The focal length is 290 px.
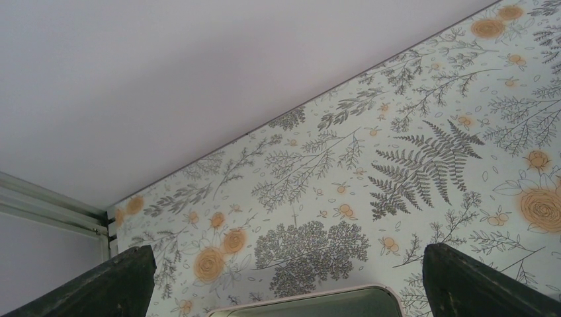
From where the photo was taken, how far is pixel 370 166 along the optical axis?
0.35 metres

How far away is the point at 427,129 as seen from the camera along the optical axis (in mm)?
353

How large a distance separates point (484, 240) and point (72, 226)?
0.52 metres

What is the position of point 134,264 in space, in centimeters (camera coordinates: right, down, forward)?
(-4.4, 3.2, 8.4)

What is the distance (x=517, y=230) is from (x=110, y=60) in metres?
0.44

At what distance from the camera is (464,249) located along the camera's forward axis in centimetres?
28.2

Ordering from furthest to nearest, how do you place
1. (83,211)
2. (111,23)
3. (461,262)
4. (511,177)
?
(83,211) > (511,177) > (111,23) > (461,262)

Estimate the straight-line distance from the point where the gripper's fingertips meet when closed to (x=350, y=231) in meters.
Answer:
0.24

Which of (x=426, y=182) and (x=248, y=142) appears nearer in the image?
(x=426, y=182)

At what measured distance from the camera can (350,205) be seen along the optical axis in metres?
0.34

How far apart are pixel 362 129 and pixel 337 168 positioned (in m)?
0.07

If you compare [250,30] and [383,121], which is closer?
[250,30]

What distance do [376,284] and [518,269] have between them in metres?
0.14

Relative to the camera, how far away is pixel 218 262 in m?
0.34

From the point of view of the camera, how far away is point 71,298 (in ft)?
0.20

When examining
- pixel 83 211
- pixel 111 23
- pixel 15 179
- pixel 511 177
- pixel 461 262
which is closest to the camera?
pixel 461 262

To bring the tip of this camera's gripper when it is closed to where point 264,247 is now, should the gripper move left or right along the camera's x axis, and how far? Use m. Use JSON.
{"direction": "left", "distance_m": 0.023}

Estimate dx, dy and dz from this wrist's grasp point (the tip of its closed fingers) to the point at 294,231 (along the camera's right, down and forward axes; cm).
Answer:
(1.3, 5.3, 24.3)

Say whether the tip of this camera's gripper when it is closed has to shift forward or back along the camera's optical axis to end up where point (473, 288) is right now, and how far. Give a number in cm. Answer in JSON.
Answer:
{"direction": "back", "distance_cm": 2.6}

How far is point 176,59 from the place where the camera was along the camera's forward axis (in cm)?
31.4

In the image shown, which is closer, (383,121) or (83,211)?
(383,121)

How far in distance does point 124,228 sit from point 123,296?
1.244ft

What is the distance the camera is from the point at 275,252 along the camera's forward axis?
0.33 m

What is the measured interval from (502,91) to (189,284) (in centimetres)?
44.9

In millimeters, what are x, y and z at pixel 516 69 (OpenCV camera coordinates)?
(297, -112, 359)

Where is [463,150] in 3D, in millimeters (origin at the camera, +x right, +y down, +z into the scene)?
(210, -8, 328)

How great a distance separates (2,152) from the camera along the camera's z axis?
318mm
